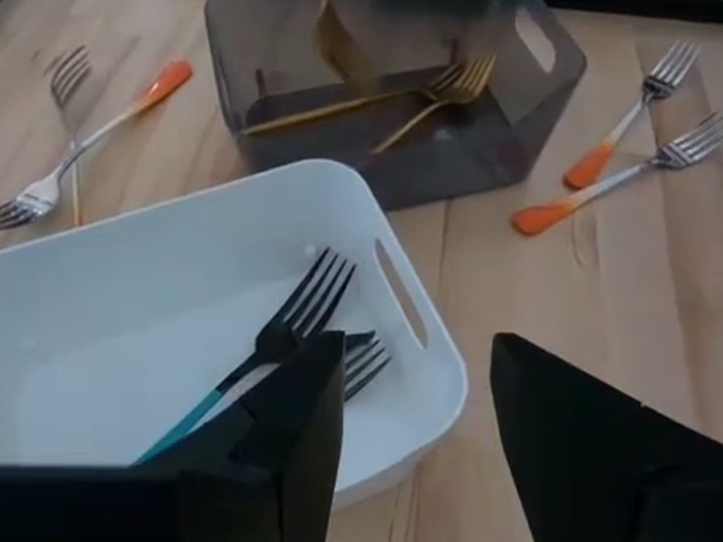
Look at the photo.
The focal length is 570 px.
Along the camera's viewing axis, the spot at <182, 217> is 252 mm out.
Straight-line distance, the spot at <152, 231> to the spot at <87, 520>: 233 mm.
Out of the spot at <152, 231> and the spot at <412, 64>, the one further from the camera is the spot at <412, 64>.
